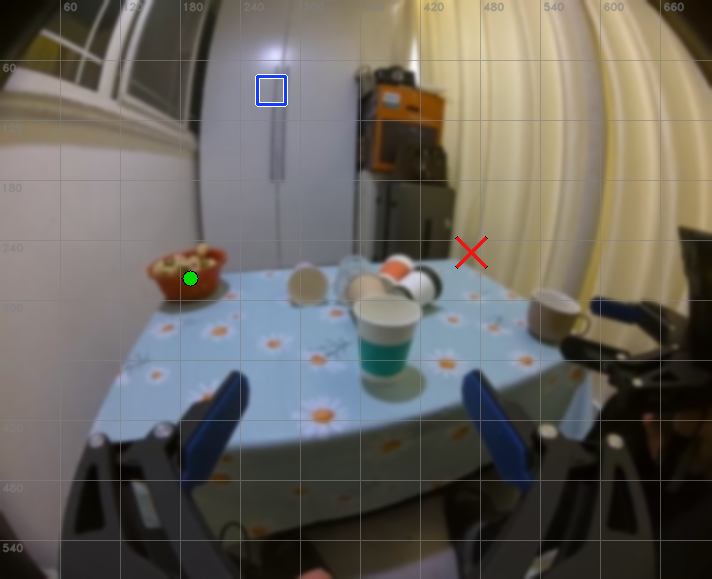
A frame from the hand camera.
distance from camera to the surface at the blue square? 128.0 centimeters.
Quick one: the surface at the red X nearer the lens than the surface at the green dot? No.
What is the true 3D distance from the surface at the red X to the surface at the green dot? 133.8 centimeters.
